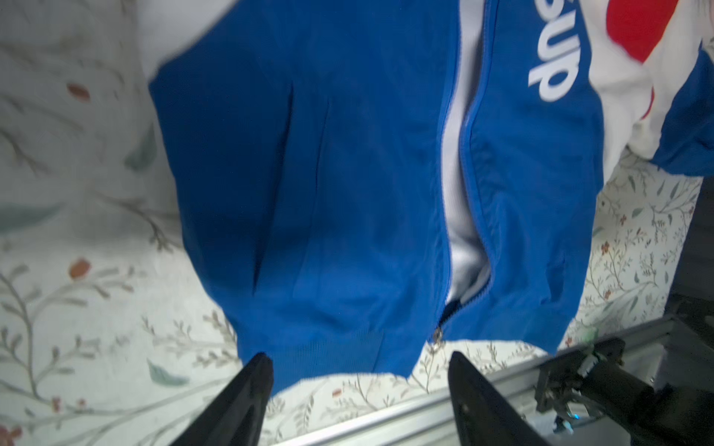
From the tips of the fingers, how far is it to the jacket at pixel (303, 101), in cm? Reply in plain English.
The jacket at pixel (303, 101) sits 12.4 cm from the gripper's fingertips.
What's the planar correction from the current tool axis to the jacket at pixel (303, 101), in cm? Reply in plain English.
In the gripper's own frame, pointing the fingers straight at the jacket at pixel (303, 101) calls for a shift of 2.9 cm left and 8.2 cm up.
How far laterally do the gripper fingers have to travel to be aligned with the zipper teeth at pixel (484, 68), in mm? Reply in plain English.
Centering the tool tip on the zipper teeth at pixel (484, 68) calls for a sideways translation of 94 mm right.
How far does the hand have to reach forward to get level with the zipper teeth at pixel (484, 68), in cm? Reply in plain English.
Along where the gripper points, the separation between its tips and the zipper teeth at pixel (484, 68) is 14.8 cm.
